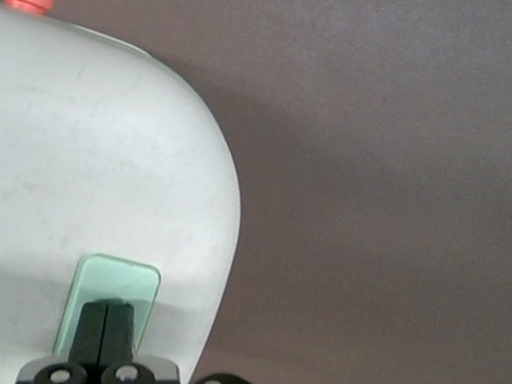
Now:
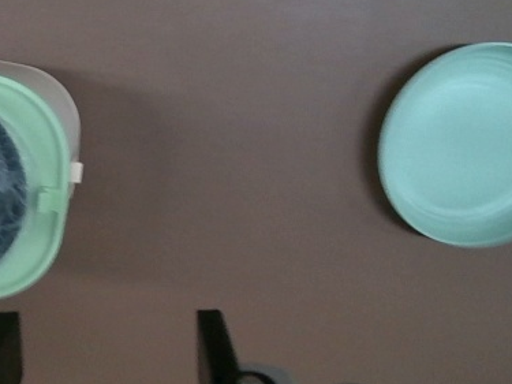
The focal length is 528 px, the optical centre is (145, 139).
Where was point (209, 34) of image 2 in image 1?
[391, 45]
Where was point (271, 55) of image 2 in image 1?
[470, 89]
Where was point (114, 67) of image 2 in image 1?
[244, 70]
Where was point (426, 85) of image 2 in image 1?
out of view
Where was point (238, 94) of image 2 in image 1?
[412, 138]
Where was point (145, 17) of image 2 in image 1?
[305, 3]
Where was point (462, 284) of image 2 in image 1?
out of view
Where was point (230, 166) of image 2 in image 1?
[378, 237]
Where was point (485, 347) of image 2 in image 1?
out of view
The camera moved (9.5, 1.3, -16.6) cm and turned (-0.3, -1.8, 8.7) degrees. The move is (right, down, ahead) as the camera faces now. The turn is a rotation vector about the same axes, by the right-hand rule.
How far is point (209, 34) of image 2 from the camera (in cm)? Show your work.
In image 1: (391, 45)
Lens distortion: small
Corrected for the turn = (391, 45) rotated by (0.3, 1.8, -8.7) degrees = (394, 3)
Parallax in x = 394 - 209 = 185 px
Pixels from centre = 394 - 145 = 249 px
Depth = (focal length · move right - pixels from centre · move ahead) / parallax = (528 · 9.5 - 249 · (-16.6)) / 185 = (5016 - (-4133.4)) / 185 = 9149.4 / 185 = 49.5 cm
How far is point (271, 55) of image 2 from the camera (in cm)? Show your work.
In image 1: (470, 89)
Lens distortion: small
Corrected for the turn = (470, 89) rotated by (0.3, 1.8, -8.7) degrees = (482, 34)
Parallax in x = 482 - 271 = 211 px
Pixels from centre = 482 - 145 = 337 px
Depth = (focal length · move right - pixels from centre · move ahead) / parallax = (528 · 9.5 - 337 · (-16.6)) / 211 = (5016 - (-5594.2)) / 211 = 10610.2 / 211 = 50.3 cm
